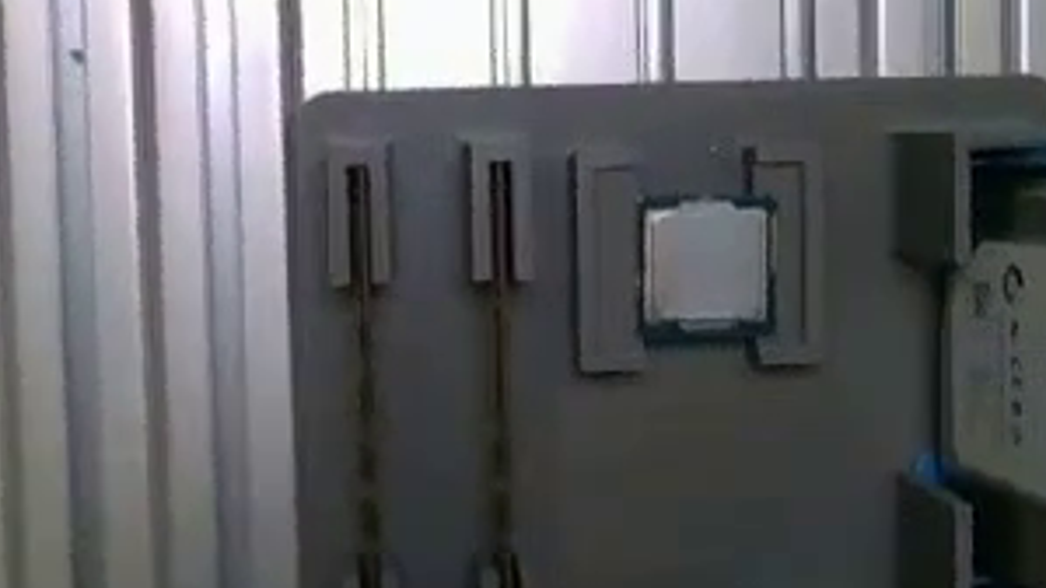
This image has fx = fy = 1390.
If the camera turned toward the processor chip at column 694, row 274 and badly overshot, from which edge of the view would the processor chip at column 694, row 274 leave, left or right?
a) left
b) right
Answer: a
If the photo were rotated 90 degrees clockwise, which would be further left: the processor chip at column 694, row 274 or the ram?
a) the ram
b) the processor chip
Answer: a
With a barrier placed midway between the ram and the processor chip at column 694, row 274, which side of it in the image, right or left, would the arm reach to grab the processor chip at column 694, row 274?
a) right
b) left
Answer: a
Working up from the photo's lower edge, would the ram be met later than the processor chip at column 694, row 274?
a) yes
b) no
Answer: b
